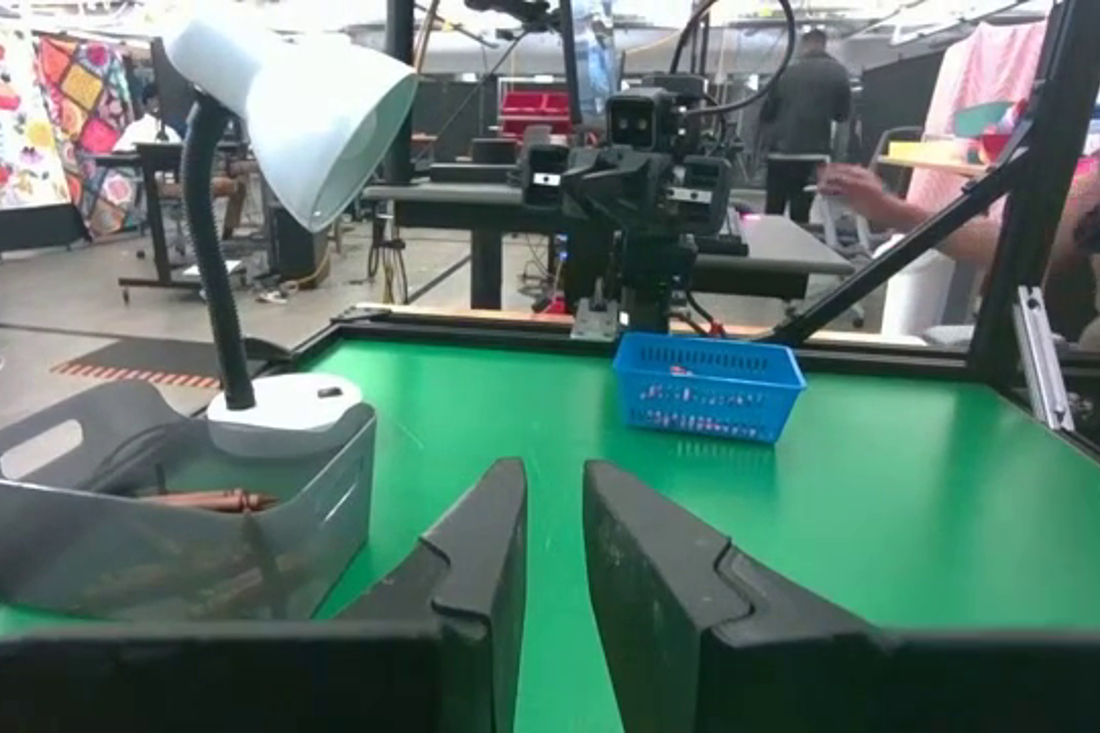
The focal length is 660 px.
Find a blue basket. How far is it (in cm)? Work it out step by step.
Pixel: (705, 385)
Edge pixels: (618, 375), (796, 397)
Size in the image = √((796 - 618)² + (397 - 375)²) = 179 px
True size ≈ 14.0 cm
Distance = focal length × true size / size in the image = 660 × 14.0 / 179 = 51.6 cm
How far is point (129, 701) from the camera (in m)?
0.036
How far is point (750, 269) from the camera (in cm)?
101.3
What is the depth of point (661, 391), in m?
0.551
